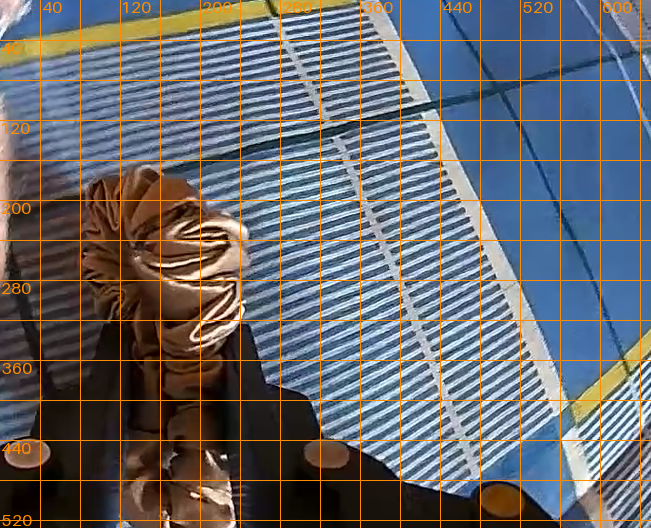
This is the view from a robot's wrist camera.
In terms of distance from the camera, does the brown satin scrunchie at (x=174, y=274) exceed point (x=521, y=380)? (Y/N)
N
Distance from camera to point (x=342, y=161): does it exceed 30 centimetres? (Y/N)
N
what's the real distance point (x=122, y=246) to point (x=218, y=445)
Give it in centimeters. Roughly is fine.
4
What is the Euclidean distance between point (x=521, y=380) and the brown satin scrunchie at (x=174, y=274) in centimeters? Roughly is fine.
11
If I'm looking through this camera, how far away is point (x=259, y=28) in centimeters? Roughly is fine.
16
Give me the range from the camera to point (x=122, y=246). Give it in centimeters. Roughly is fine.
10
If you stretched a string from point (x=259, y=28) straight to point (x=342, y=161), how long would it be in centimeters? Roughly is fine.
5
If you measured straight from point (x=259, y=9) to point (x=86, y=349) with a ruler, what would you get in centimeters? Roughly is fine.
11
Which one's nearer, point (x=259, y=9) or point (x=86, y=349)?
point (x=86, y=349)
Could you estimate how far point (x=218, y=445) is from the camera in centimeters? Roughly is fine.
10
